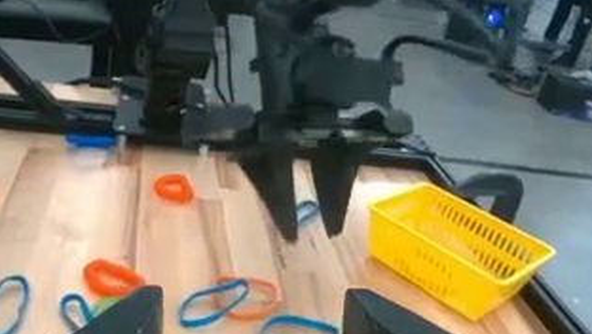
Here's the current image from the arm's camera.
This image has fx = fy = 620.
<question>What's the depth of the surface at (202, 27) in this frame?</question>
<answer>Approximately 0.730 metres.</answer>
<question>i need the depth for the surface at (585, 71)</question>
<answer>Approximately 4.428 metres.</answer>
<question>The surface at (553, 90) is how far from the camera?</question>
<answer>Approximately 4.215 metres.</answer>
